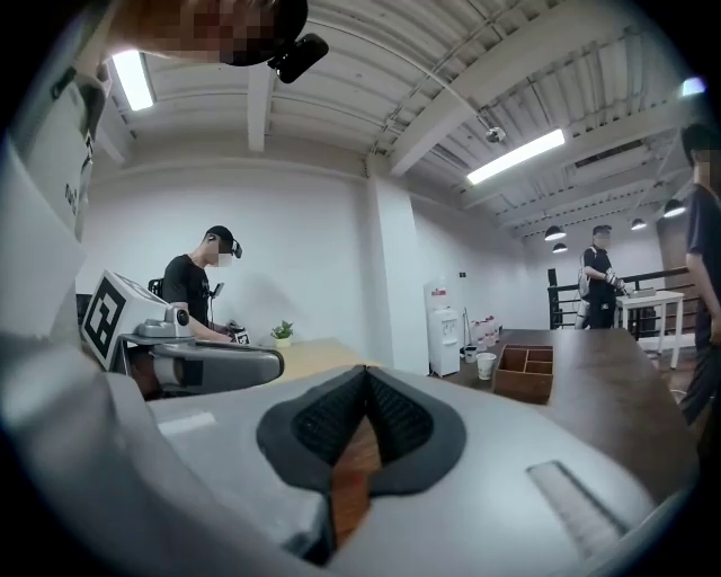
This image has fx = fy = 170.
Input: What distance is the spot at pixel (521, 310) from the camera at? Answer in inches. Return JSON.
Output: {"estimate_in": 149.6}
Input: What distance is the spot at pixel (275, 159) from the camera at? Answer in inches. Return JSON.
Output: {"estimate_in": 55.5}
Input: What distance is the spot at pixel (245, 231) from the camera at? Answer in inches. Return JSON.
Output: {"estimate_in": 52.2}
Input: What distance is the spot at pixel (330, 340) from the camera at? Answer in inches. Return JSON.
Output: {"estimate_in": 57.2}
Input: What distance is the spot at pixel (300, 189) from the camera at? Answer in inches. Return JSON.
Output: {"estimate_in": 62.5}
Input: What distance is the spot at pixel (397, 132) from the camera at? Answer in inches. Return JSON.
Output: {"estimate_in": 61.2}
